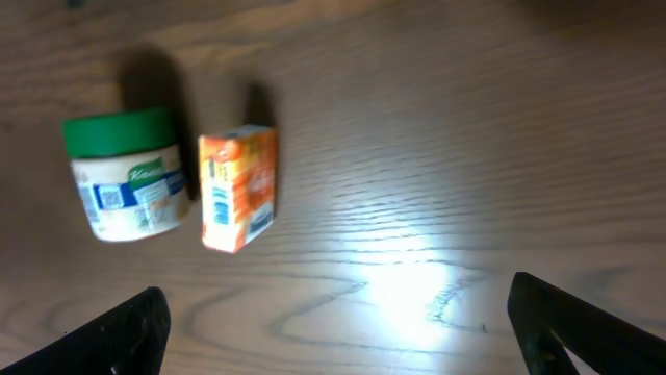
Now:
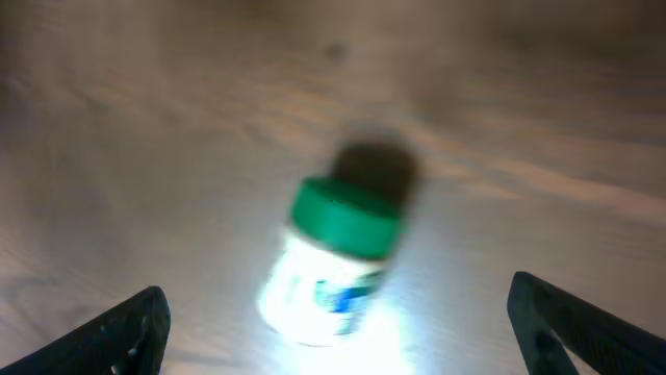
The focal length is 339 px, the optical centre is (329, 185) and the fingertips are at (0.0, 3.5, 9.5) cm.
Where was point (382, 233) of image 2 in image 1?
[138, 124]
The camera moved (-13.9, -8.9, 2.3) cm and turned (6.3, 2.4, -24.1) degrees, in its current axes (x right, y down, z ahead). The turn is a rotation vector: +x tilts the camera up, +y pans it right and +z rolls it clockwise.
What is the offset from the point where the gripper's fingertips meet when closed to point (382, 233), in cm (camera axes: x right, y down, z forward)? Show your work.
Same point in image 1: (138, 124)
Lens distortion: small
Corrected for the turn = (138, 124) rotated by (-6.3, -2.4, 24.1) degrees = (159, 85)
Disparity in x = 159 − 382 = -223 px
Pixels from centre = 159 − 329 = -170 px
Depth = (focal length × move right − pixels from centre × move ahead) / disparity = (339 × (-13.9) − (-170) × 2.3) / (-223) = (-4712.1 − (-391)) / (-223) = -4321.1 / (-223) = 19.4 cm
Right of the camera = (x − centre x) × depth / focal length = (382 − 329) × 19.4 / 339 = 3.0 cm
Down from the camera = (y − centre y) × depth / focal length = (233 − 185) × 19.4 / 339 = 2.7 cm
From the fingertips = (right, down, depth) − fingertips = (3.0, 2.7, 19.4) − (0.0, 3.5, 9.5) = (3.0, -0.8, 9.9) cm
Between the fingers? no
